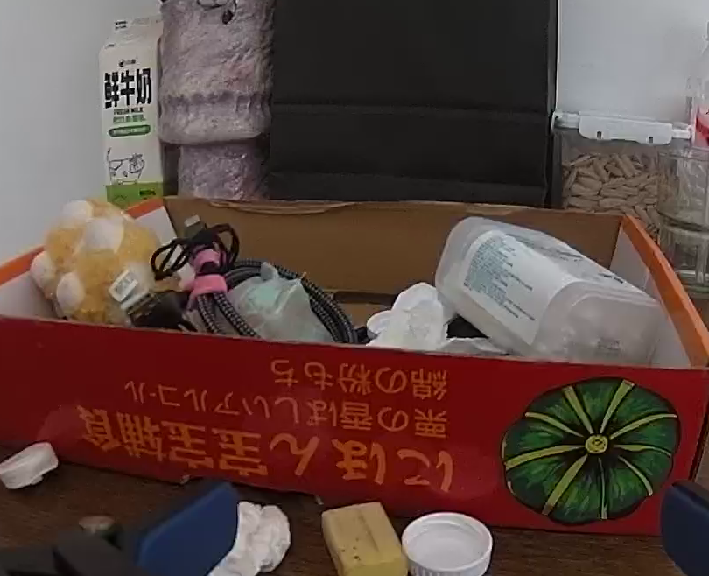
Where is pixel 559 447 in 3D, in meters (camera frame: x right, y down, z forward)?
(0.066, 0.052, 0.199)

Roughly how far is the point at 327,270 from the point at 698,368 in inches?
11.56

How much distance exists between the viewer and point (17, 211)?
0.892 meters

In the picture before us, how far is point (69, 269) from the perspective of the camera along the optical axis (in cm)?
28.0

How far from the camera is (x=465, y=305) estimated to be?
0.272 meters

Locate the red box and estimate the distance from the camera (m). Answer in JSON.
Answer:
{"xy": [308, 399], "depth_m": 0.216}

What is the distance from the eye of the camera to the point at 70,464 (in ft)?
0.864

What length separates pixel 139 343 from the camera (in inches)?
8.90

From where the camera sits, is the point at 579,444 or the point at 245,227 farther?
the point at 245,227

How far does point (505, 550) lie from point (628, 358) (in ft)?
0.311

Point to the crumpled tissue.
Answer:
(247, 549)

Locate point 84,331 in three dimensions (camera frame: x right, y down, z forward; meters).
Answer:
(-0.103, 0.015, 0.231)

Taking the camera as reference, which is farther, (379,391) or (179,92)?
(179,92)

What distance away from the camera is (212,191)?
638 mm

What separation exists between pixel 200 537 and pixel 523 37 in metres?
0.481

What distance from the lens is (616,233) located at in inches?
15.18

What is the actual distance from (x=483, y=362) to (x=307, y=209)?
263 mm

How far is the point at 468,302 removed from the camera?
270 mm

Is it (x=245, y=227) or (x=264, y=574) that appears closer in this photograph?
(x=264, y=574)
